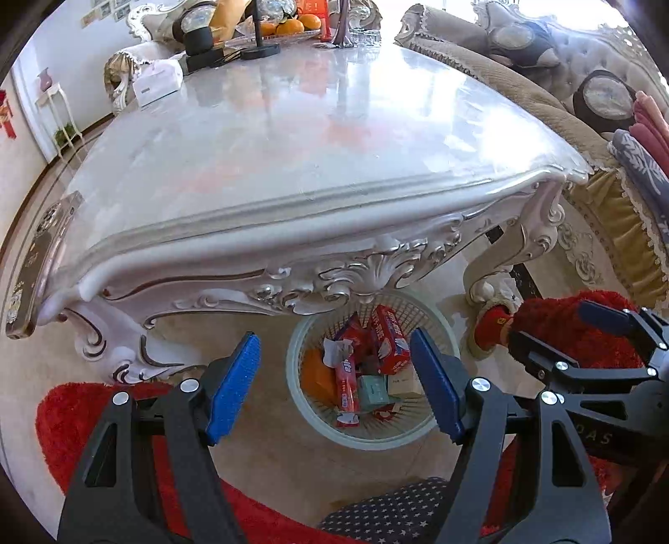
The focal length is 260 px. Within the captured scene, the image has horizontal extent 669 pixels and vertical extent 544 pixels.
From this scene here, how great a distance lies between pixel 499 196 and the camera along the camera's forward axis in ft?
0.586

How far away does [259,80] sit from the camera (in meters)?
0.289

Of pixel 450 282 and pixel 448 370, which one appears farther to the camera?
pixel 450 282

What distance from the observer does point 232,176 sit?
6.04 inches

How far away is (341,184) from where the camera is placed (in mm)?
148

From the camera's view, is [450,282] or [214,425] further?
[450,282]

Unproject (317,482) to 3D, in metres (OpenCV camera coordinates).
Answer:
(-0.034, 0.442, 0.406)

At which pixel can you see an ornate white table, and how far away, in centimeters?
[293, 218], 14.4 centimeters

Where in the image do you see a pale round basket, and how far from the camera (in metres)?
(373, 436), 0.305 metres

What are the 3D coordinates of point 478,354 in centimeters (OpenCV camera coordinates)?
(35.7, 20.4, 54.0)

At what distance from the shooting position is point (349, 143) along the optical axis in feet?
0.570

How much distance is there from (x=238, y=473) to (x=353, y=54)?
945mm

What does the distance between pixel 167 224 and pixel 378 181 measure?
135mm

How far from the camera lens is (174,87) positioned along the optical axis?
314mm

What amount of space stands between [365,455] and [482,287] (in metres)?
0.474

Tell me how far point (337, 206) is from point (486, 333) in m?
0.545

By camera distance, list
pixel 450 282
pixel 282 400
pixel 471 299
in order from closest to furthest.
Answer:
pixel 282 400
pixel 471 299
pixel 450 282

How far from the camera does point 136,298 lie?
21.0cm

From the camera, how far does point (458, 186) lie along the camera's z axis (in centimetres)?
16.2
